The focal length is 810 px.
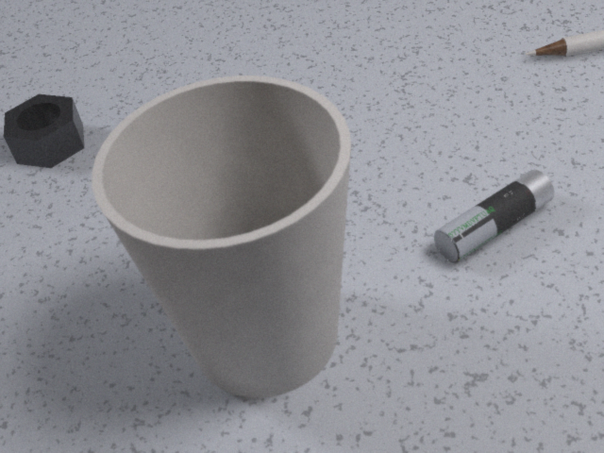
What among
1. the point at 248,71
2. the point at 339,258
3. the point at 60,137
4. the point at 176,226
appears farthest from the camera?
the point at 248,71

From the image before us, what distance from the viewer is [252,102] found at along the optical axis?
0.259 meters

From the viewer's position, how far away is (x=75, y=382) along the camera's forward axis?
0.947ft

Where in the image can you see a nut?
[47,140]

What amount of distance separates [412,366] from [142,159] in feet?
0.373

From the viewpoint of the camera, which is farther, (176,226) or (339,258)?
(176,226)

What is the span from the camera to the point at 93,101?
0.409m

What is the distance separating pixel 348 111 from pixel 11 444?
204 mm

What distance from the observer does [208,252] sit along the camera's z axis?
0.207 meters

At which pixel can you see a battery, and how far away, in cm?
(494, 215), 30.4 cm

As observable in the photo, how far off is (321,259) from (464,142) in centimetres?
14.7

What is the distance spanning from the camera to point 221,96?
0.849 feet

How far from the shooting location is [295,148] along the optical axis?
26.3 centimetres

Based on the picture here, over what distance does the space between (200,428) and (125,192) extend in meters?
0.083

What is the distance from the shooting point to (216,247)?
206 mm

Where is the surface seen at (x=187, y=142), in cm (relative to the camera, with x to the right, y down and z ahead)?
(-3.7, -2.7, 26.4)

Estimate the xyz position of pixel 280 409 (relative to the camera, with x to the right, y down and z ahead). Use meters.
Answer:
(-0.007, 0.061, 0.271)

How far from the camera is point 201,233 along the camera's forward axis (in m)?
0.284

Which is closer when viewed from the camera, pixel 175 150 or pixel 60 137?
pixel 175 150
